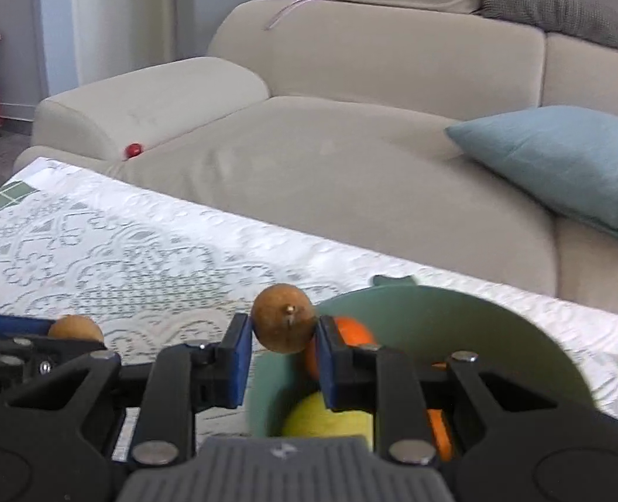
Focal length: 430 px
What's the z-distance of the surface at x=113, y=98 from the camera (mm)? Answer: About 845 mm
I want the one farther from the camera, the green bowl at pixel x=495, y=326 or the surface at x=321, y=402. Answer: The green bowl at pixel x=495, y=326
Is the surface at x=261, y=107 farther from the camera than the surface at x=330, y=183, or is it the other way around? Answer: The surface at x=261, y=107
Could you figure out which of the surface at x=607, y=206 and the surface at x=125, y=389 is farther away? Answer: The surface at x=607, y=206
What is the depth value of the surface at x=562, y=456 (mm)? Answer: About 52 mm
